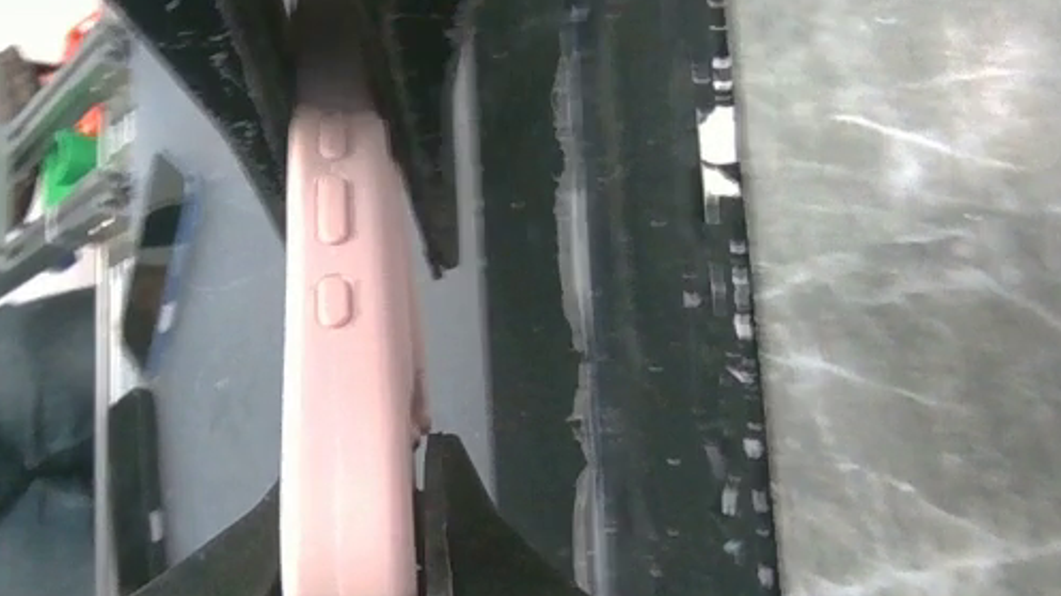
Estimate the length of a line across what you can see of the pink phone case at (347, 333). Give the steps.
True size: about 1.4 cm
Edges: (287, 333), (417, 333)
Size in the image = 417 - 287 = 130 px
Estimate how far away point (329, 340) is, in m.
0.095
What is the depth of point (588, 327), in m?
0.334
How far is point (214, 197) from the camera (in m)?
0.585
